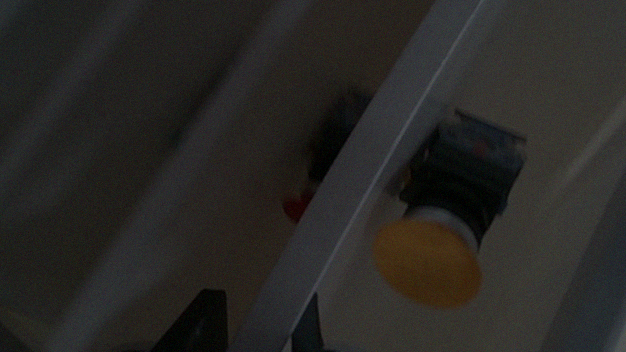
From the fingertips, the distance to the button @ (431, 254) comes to 6.2 cm.
